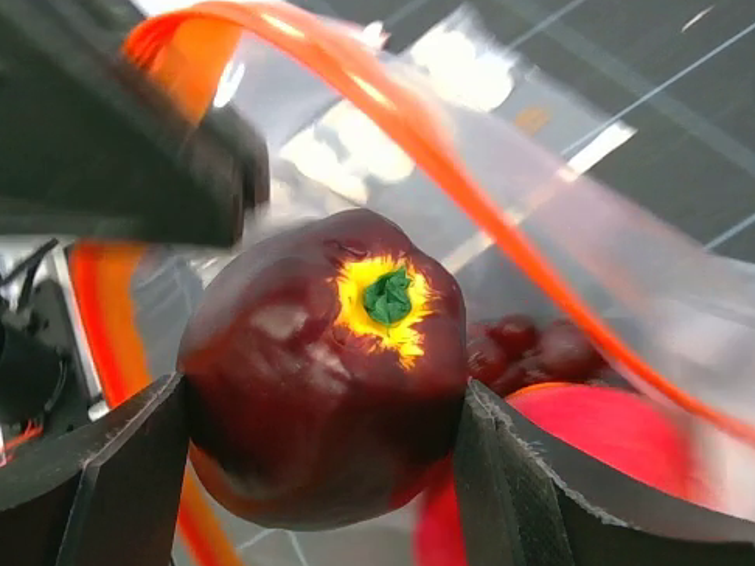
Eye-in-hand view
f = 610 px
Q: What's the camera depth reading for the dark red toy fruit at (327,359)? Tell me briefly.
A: I'd say 117 millimetres.
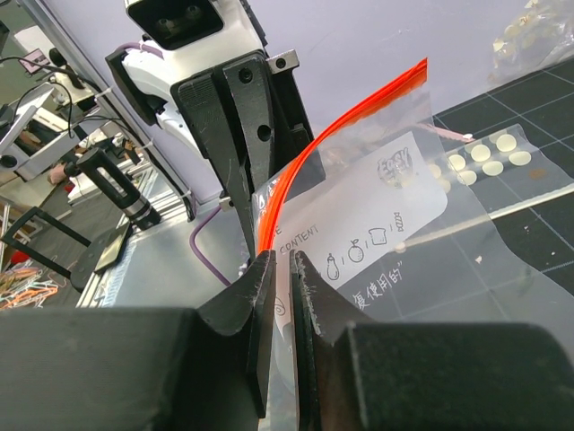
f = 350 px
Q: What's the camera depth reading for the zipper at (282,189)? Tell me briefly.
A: I'd say 161 millimetres.
